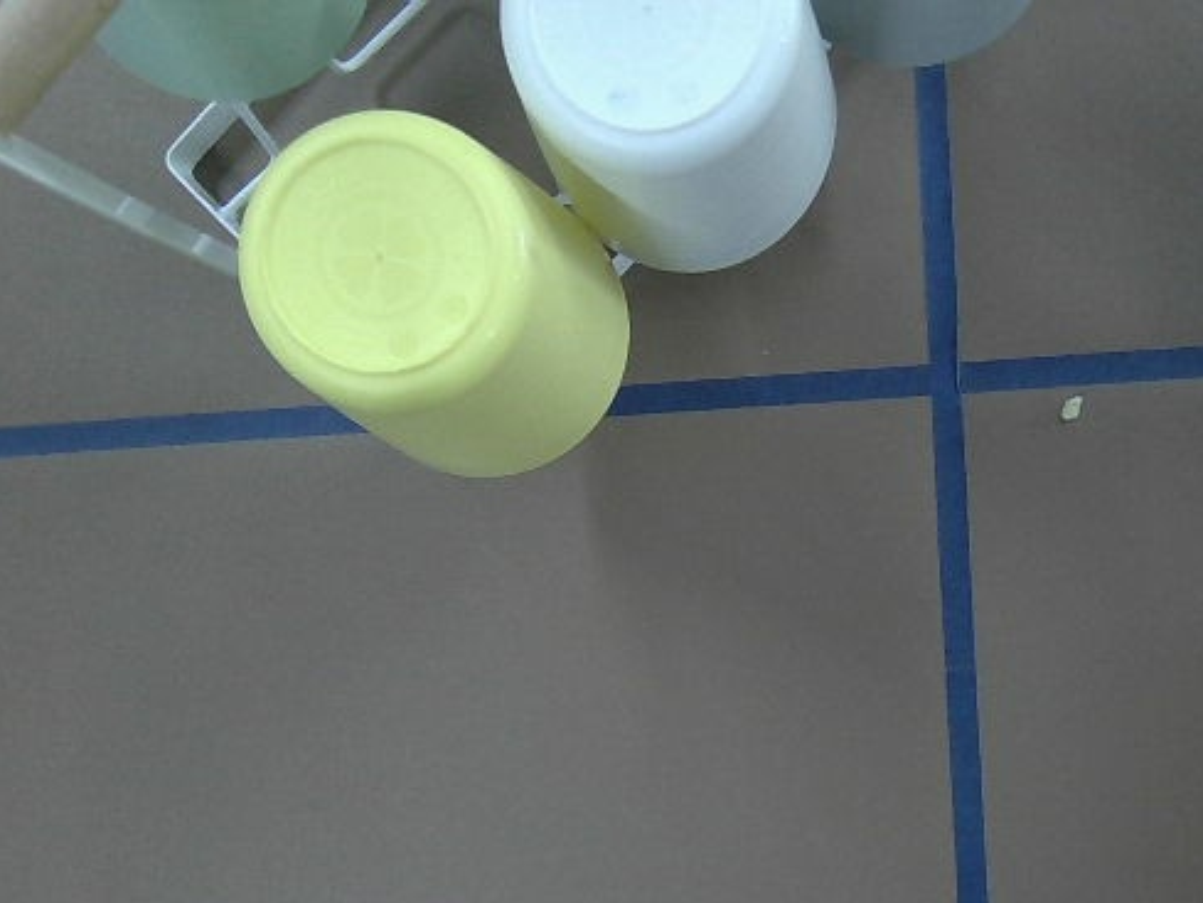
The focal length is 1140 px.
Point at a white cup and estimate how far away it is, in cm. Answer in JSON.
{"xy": [682, 111], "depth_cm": 21.6}
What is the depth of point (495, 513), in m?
0.38
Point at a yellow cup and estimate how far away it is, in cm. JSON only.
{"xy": [421, 284], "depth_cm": 21.6}
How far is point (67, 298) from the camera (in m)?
0.38
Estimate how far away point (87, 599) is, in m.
0.38
